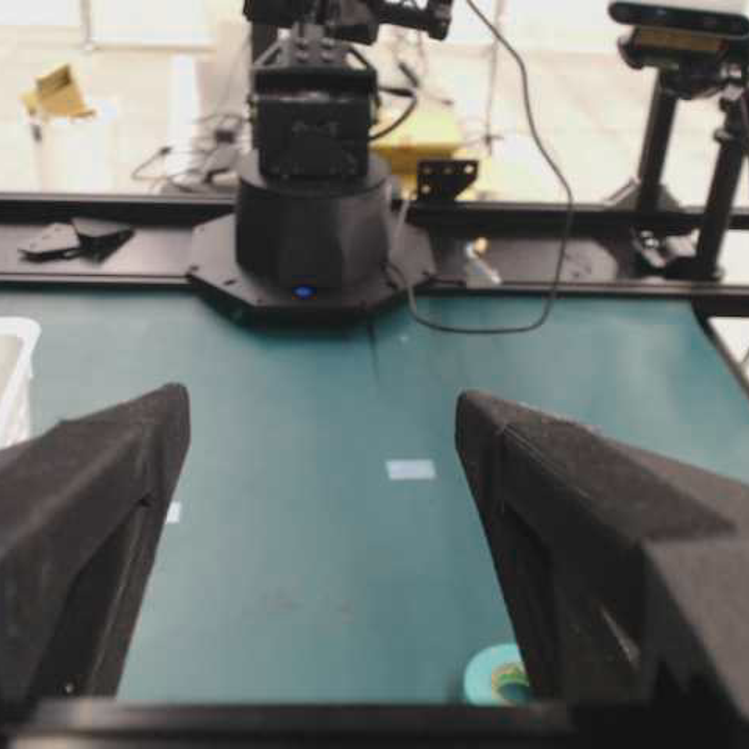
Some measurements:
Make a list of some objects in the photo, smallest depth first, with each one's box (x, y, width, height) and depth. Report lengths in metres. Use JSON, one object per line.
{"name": "black plastic part", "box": [236, 153, 154, 137], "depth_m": 0.822}
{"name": "black plastic part", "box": [189, 217, 246, 106], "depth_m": 0.880}
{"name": "black plastic part", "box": [19, 223, 62, 39], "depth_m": 0.942}
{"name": "black plastic part", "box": [72, 217, 64, 45], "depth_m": 0.943}
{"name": "black plastic part", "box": [417, 159, 62, 44], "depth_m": 1.020}

